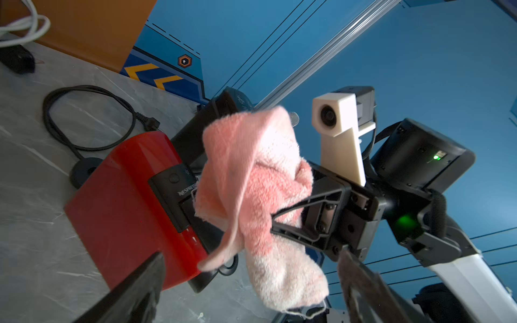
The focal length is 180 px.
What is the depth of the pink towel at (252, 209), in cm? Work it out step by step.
Real size ≈ 13.2 cm
Endpoints: (239, 113), (267, 306)
Size in the image = sqrt((267 - 239)^2 + (306 - 113)^2) = 195 px
Distance = focal length * real size / size in the image = 180 * 13.2 / 195 = 12.2 cm
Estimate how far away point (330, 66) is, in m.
0.78
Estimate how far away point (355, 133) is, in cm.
16.2
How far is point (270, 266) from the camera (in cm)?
12.8
